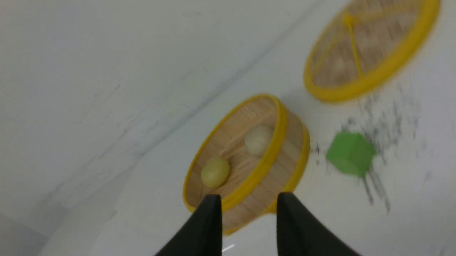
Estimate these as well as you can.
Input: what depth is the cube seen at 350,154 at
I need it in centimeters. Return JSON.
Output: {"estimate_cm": 35.1}
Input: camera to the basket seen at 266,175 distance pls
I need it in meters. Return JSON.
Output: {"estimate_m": 0.416}
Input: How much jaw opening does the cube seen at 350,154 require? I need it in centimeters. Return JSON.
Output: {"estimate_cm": 4.8}
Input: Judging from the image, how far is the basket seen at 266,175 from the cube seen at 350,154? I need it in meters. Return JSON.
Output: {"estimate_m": 0.111}
